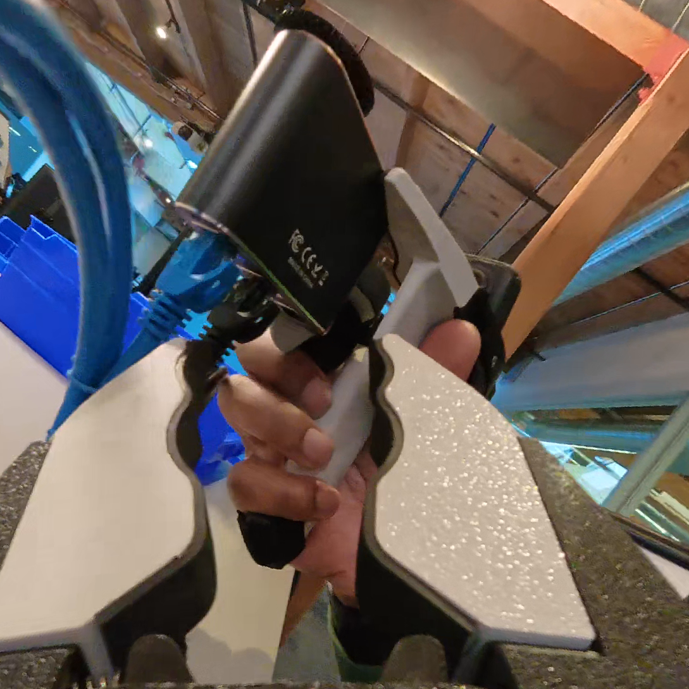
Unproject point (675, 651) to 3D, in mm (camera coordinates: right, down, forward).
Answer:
(38, 37, 62)

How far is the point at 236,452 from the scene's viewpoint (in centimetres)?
50.9

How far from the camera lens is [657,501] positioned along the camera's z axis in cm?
508.2

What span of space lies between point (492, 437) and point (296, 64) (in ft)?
0.315

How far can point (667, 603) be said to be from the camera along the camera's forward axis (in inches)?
2.67

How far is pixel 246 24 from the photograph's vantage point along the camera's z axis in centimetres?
471.3

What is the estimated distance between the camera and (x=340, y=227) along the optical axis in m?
0.156

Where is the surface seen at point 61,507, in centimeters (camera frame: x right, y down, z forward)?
(-4.4, 2.5, 7.2)

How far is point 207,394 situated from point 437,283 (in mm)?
92

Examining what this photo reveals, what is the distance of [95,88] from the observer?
7.9cm

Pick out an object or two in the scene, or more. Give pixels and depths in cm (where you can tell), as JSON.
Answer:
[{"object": "blue ethernet cord", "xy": [83, 141]}, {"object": "switch", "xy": [293, 180], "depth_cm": 13.1}, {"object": "black cable", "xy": [240, 318]}]

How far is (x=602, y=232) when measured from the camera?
194.2 centimetres

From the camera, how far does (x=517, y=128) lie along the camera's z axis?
7.349ft
